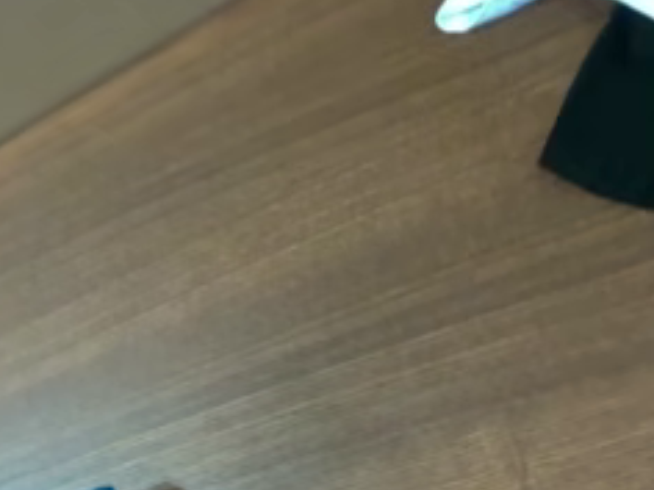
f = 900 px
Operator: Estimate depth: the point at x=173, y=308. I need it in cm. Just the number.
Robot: 48.3
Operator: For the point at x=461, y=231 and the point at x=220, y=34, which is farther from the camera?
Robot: point at x=220, y=34
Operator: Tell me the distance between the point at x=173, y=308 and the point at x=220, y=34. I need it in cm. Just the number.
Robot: 17.0
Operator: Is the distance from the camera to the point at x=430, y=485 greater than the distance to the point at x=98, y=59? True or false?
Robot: false
